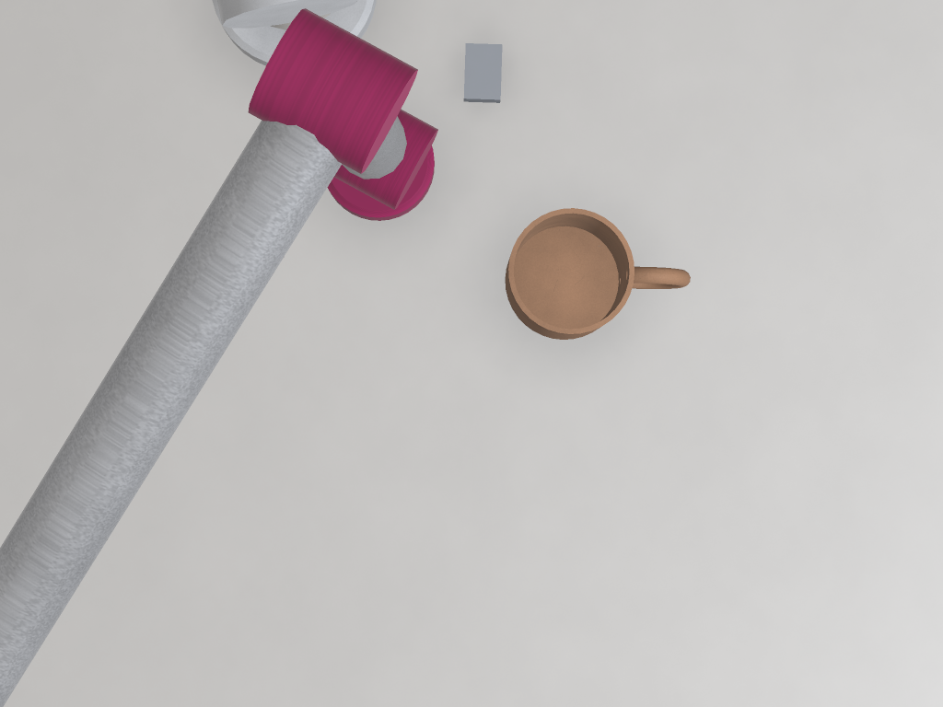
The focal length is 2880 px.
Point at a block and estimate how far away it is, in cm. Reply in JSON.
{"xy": [483, 73], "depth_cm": 177.7}
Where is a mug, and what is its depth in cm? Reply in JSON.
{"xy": [576, 273], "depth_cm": 178.8}
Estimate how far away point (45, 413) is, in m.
1.788
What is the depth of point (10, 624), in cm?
134.4
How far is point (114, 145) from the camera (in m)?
1.792
